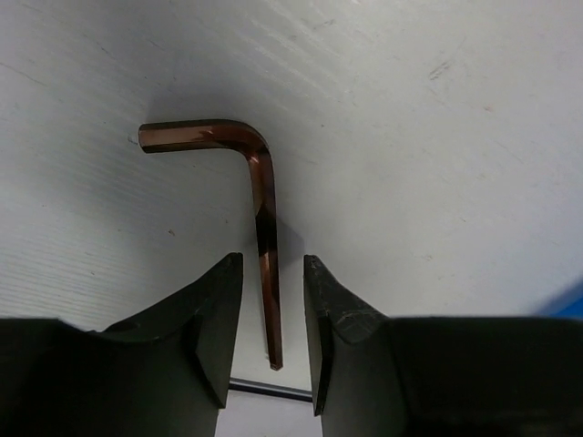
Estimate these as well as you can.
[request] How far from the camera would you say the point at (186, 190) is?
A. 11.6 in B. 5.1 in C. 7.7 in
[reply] B
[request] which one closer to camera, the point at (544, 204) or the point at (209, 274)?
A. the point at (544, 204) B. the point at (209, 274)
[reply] B
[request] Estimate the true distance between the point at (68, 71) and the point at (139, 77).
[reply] 0.7 in
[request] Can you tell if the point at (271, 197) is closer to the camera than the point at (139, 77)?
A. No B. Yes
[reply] A
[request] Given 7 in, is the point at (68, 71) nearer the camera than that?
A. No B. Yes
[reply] B
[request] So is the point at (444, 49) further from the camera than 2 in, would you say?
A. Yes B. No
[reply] A
